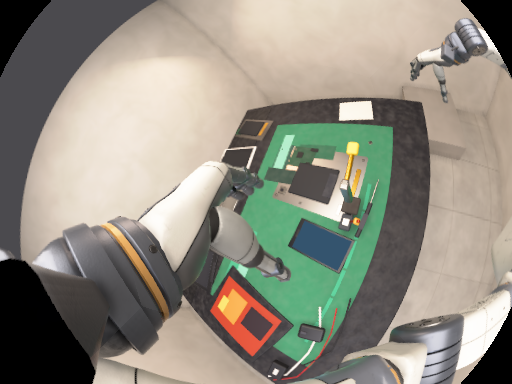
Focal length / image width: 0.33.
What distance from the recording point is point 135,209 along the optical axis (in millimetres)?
1475

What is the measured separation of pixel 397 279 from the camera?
1.631 feet

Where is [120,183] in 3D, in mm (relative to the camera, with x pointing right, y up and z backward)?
(-1360, 85, -1314)

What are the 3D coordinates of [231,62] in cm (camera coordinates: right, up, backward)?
(-35.2, 185.9, -191.3)

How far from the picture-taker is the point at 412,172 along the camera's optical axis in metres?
0.600

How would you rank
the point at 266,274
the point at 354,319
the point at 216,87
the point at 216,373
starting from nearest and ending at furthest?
the point at 266,274 → the point at 354,319 → the point at 216,373 → the point at 216,87

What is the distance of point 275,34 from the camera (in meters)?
1.302

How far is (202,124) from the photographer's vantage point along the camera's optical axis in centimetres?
187.7

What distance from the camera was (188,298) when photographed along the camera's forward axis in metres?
1.220

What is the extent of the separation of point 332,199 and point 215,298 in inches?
40.69

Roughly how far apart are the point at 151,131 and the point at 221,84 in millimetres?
1121

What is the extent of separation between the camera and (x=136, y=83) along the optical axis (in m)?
1.172

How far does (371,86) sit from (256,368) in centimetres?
287.6

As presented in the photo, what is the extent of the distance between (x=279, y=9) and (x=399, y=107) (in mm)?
1466

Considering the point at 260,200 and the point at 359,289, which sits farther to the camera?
the point at 260,200

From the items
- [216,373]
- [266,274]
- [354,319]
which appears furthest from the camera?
[216,373]

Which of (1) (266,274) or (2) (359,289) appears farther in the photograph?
(2) (359,289)

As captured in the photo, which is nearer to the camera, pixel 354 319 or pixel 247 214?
pixel 354 319

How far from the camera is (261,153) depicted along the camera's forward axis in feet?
4.285

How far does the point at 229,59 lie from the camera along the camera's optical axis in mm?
1876

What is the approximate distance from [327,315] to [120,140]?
2.101 meters

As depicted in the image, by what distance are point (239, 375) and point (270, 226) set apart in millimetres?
1879

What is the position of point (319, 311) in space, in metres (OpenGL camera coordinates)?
(0.310, -0.584, -0.642)
